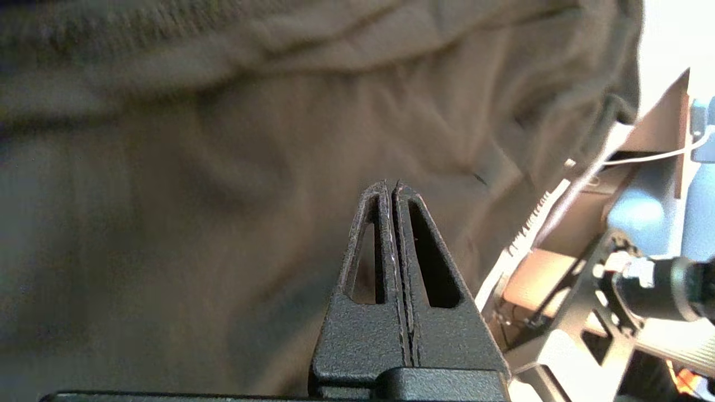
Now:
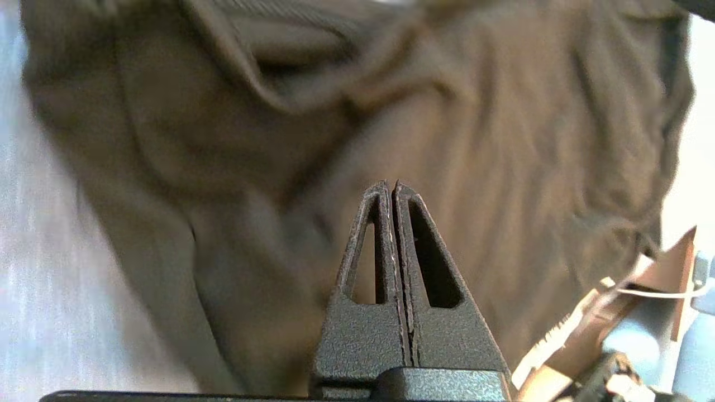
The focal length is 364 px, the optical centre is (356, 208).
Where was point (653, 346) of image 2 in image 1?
[658, 209]
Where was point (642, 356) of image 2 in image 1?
[647, 221]
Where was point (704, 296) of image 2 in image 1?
[703, 146]
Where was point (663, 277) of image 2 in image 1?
[660, 135]
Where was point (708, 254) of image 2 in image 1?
[705, 100]
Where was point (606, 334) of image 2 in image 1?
[610, 208]
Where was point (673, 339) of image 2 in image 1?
[678, 197]
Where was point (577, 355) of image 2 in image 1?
[580, 233]
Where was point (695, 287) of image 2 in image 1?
[693, 139]
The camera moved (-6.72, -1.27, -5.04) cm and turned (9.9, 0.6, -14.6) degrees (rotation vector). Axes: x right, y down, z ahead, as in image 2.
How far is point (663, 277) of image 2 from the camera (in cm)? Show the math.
Match in image 1: (660, 135)
Lens distortion: small
Without the rotation = (660, 135) rotated by (-9.9, -0.6, 14.6) degrees = (654, 276)
Disparity in x = 654 - 663 = -9 px, too small to triangulate
Depth by eye: about 99.7 cm
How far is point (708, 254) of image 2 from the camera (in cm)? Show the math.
Match in image 1: (705, 100)
Lens distortion: small
Without the rotation = (705, 100) rotated by (-9.9, -0.6, 14.6) degrees = (700, 253)
Disparity in x = 700 - 708 = -8 px, too small to triangulate
Depth by eye: about 92.4 cm
